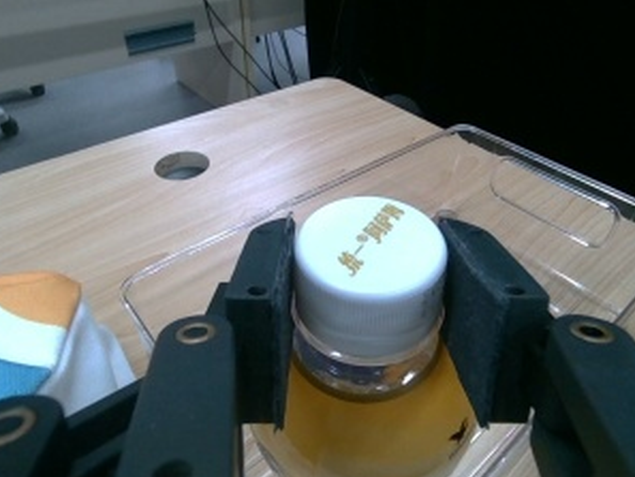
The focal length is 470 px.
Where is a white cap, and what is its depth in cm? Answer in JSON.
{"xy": [370, 251], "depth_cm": 8.5}
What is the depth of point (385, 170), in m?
0.36
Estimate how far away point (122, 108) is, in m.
1.85
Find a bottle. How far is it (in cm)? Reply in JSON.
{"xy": [379, 424], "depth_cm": 8.2}
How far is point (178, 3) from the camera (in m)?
1.36
